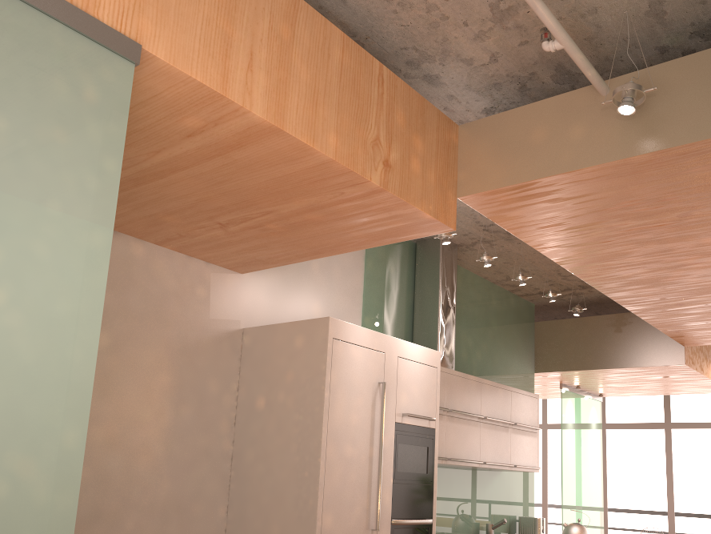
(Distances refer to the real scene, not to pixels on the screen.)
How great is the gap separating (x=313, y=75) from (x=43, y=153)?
1.23 meters

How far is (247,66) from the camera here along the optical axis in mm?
2564

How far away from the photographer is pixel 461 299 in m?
6.62

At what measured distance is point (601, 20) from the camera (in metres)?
3.19

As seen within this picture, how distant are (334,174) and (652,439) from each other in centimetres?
964

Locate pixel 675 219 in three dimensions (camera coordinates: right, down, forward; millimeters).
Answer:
(1680, -246, 3712)

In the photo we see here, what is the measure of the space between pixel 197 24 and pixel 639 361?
5.92 metres

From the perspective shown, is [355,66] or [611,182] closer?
[355,66]

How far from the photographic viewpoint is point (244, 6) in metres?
2.60

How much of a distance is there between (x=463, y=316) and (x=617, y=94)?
11.9ft

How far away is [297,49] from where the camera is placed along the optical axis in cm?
280

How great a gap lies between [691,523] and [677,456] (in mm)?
998

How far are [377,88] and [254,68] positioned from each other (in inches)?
29.5

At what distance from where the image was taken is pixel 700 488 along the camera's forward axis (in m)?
10.2

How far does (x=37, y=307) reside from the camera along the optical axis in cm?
182

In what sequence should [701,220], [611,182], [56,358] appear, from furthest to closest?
1. [701,220]
2. [611,182]
3. [56,358]

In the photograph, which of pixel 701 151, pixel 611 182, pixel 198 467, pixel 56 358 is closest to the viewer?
pixel 56 358

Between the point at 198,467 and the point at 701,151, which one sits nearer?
the point at 701,151

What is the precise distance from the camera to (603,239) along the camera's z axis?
4060mm

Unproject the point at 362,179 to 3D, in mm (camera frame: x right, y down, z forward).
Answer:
(31, -366, 3039)

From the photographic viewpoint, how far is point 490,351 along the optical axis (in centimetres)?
692

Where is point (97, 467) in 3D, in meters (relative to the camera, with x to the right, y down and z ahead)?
(-1.31, 1.02, 3.54)

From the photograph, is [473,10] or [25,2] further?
[473,10]
